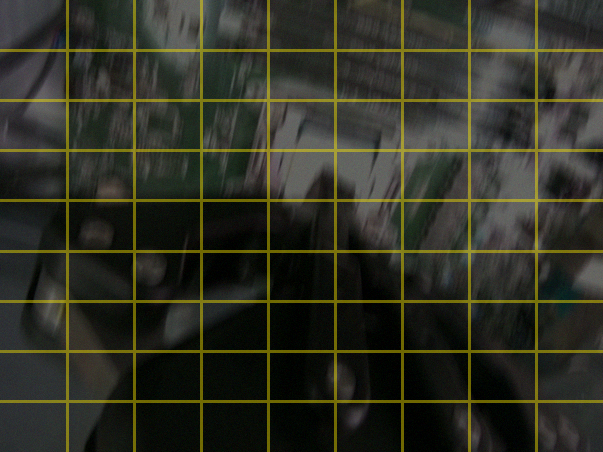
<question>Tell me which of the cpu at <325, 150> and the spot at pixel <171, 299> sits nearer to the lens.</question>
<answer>spot at pixel <171, 299></answer>
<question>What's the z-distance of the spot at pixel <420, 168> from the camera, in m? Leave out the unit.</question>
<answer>0.198</answer>
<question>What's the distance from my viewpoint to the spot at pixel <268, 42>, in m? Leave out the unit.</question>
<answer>0.173</answer>
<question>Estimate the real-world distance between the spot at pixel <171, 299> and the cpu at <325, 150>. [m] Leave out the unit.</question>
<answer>0.135</answer>
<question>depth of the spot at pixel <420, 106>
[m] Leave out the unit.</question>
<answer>0.182</answer>
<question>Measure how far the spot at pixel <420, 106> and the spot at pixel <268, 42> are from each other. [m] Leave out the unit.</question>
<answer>0.079</answer>
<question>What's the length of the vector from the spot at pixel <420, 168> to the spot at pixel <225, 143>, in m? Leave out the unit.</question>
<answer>0.105</answer>
